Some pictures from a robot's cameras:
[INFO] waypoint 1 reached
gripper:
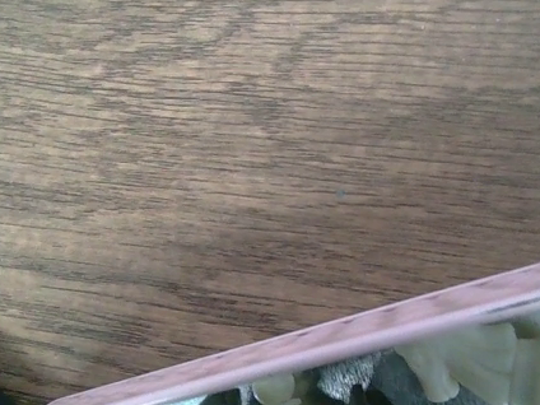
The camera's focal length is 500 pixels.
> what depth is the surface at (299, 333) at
approximately 10.3 cm
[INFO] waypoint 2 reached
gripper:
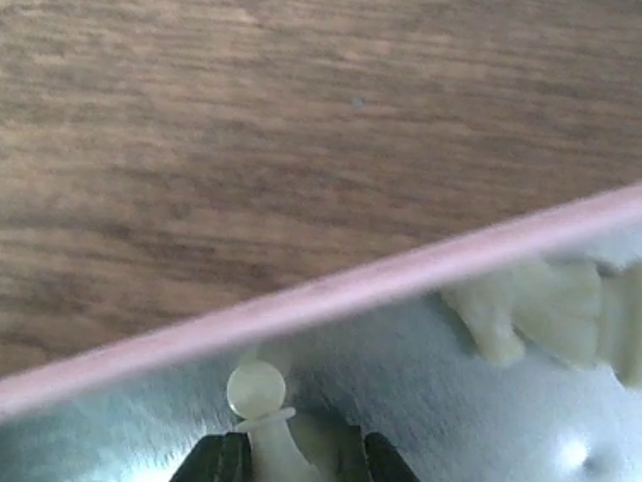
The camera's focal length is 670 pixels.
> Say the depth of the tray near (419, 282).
approximately 10.3 cm
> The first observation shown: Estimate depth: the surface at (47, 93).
approximately 13.0 cm
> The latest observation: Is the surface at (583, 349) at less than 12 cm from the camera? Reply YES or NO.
YES
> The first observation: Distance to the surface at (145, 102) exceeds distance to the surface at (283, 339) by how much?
approximately 2.0 cm
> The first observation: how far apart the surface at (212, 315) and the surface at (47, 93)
approximately 7.1 cm
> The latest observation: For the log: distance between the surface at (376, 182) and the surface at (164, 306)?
approximately 3.9 cm
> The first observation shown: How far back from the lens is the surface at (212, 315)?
approximately 11.0 cm
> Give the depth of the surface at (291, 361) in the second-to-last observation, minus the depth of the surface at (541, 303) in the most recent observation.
-3.2 cm
